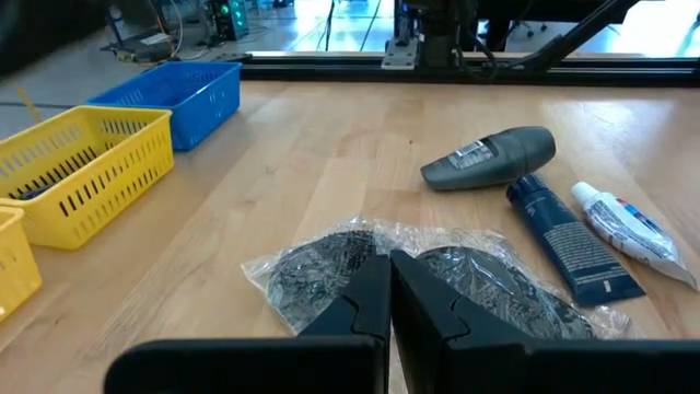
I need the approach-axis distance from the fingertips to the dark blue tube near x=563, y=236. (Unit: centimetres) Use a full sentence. Projected onto the approach axis, the distance from the fingertips to the dark blue tube near x=563, y=236 comes to 11.9 cm.
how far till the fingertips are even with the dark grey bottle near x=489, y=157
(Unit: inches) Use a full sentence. Along the tool axis, the dark grey bottle near x=489, y=157 sits beyond the tool tip by 7.7 in.
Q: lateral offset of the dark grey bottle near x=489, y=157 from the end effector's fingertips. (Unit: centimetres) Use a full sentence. To line the gripper up with the dark grey bottle near x=489, y=157, it needs to move 10.4 cm right.
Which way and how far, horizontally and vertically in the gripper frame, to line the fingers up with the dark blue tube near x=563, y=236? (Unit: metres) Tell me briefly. You'd move 0.131 m right and 0.047 m down.
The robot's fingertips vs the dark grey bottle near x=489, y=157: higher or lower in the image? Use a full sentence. In the image, the robot's fingertips appear lower than the dark grey bottle near x=489, y=157.
